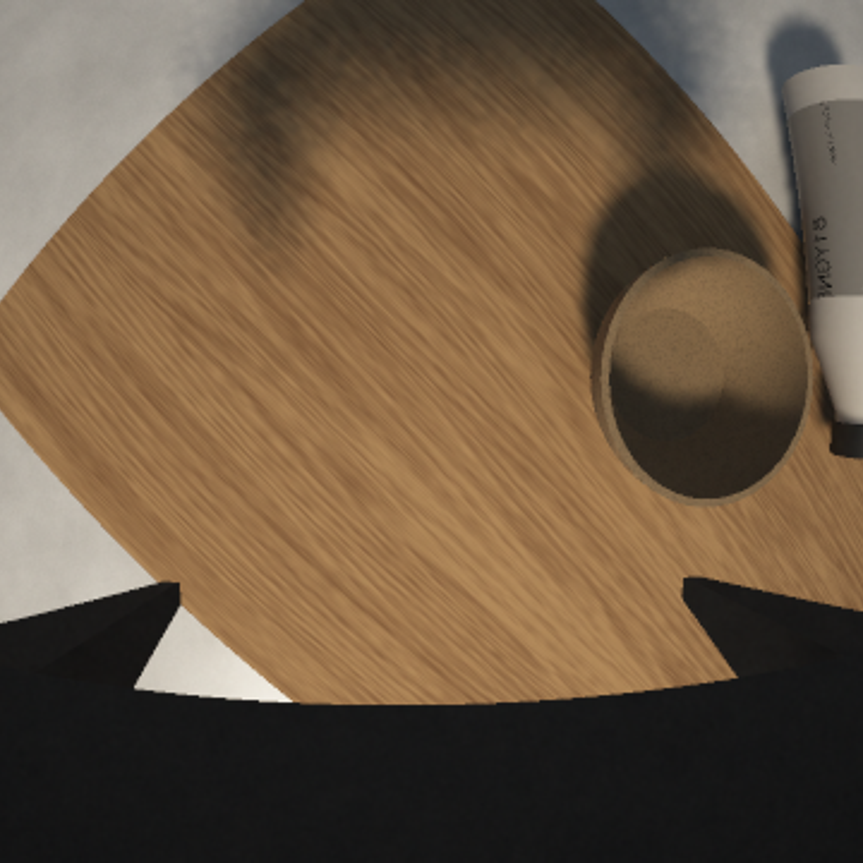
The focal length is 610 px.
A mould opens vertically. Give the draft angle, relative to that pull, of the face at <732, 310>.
30°
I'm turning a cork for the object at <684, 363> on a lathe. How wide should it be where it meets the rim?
77 mm
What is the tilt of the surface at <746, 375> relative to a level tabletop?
56°
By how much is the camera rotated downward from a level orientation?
81°
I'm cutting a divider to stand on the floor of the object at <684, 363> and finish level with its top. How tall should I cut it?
34 mm
